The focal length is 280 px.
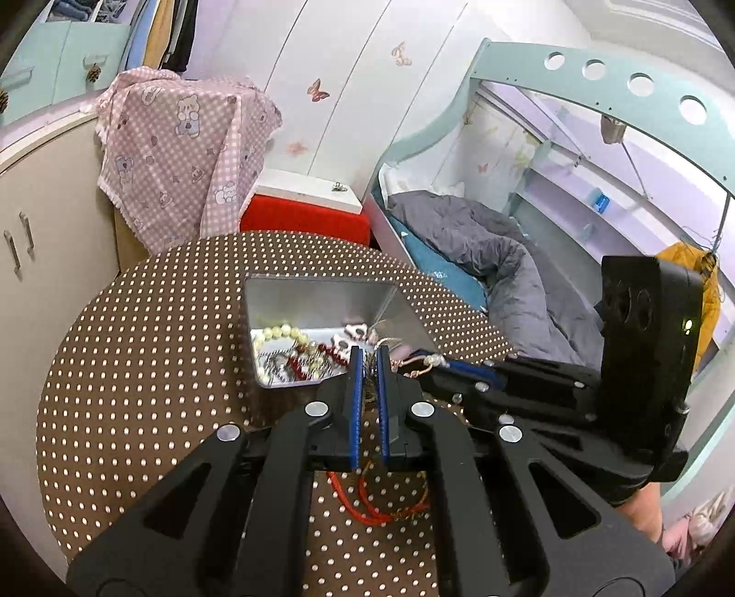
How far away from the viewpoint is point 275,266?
0.322 meters

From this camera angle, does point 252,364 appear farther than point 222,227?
No

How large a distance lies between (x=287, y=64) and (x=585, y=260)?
2.012m

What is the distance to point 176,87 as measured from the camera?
54.5 cm

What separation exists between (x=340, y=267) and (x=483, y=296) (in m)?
0.921

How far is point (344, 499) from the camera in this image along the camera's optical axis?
0.154 m

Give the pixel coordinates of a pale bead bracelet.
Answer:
[280,333]

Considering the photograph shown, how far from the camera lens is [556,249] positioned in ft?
5.275

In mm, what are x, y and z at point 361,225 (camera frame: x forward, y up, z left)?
(1444, 302, 36)

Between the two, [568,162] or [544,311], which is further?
[568,162]

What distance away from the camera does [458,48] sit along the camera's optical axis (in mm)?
1168

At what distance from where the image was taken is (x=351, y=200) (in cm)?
144.3

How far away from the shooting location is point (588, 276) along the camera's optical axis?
135.2cm

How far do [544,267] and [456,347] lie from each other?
3.970ft

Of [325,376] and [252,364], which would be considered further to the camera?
[325,376]

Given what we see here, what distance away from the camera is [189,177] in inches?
27.18

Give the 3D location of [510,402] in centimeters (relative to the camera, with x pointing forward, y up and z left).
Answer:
(11.0, -5.4, -6.4)

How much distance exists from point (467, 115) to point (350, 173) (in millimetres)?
840
